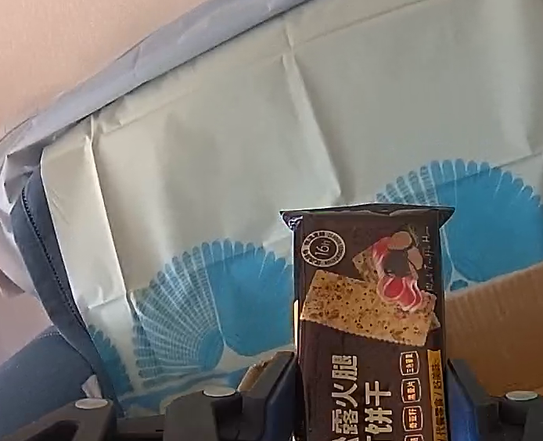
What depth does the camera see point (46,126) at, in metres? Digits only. 0.81
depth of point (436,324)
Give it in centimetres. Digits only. 12
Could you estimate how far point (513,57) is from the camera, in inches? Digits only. 24
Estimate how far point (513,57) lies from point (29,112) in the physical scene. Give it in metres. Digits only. 0.77
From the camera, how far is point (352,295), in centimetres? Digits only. 13
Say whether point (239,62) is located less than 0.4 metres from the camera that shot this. No.
